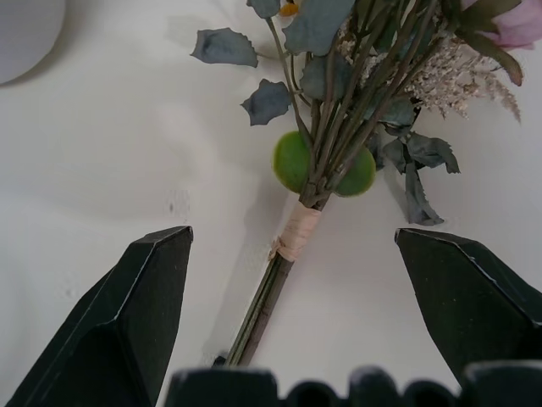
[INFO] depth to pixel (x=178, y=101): 0.17m
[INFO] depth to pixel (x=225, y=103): 0.18m
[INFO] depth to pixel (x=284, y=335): 0.17m
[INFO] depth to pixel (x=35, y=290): 0.16m
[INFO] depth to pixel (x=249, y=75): 0.18m
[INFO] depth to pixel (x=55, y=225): 0.16m
